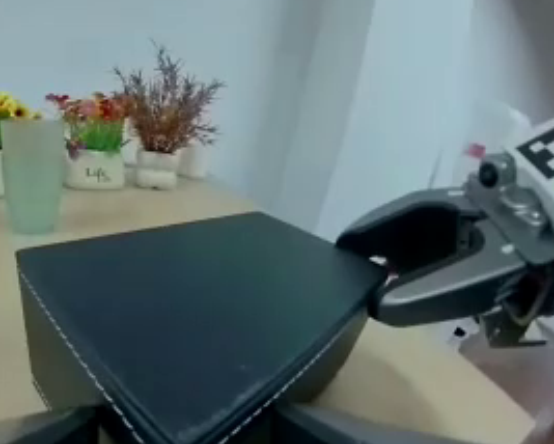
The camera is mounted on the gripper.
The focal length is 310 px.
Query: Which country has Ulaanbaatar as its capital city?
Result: Mongolia
Query: Is pixel 125,420 more distant from the camera than 4 cm? Return JSON.
Result: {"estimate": true}
Query: By what amount is pixel 229,79 deeper than pixel 306,357 in centimetres? Return JSON.
Result: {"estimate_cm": 89.3}
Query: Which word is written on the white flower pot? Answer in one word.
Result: Life
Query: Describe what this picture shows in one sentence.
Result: Robot gripper jaws are positioned around a dark box with stitched edges on a light-coloured table, with a pale green cup and small potted plants in the background.
Query: Say which is more distant from the camera: the box at 208,337 or pixel 424,23. Return JSON.
Result: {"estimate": "pixel 424,23"}
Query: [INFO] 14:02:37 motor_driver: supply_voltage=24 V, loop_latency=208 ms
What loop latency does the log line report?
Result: 208 ms
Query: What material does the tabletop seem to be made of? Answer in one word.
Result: Wood
